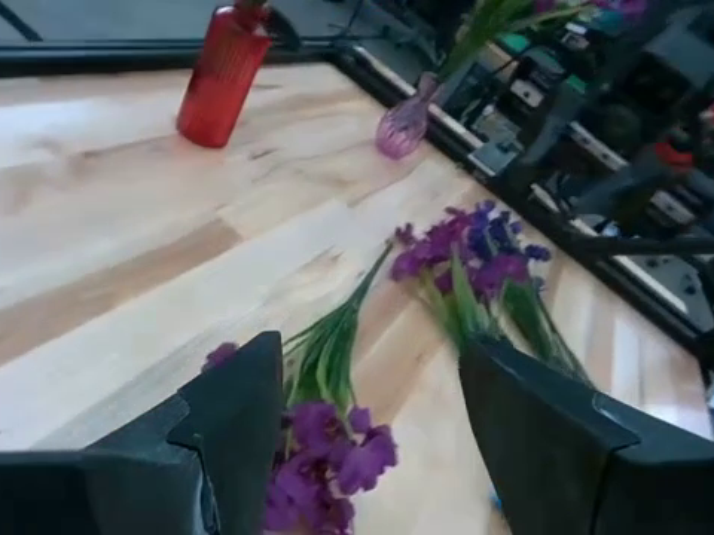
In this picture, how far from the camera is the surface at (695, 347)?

721 millimetres.

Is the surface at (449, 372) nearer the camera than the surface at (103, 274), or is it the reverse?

The surface at (103, 274).

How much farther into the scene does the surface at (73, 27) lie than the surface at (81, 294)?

1751 millimetres.

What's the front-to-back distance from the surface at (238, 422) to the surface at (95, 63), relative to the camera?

359 millimetres.

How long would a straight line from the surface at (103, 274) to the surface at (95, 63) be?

250 millimetres.

